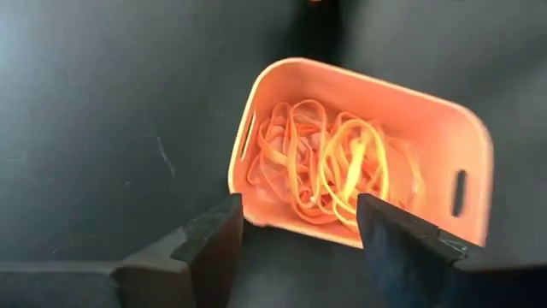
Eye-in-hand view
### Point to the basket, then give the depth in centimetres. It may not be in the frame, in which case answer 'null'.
(359,154), 19.0 cm

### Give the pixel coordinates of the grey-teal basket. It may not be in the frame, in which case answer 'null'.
null

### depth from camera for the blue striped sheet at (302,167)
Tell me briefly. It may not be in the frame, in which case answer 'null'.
null

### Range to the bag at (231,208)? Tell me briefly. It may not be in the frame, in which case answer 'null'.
null

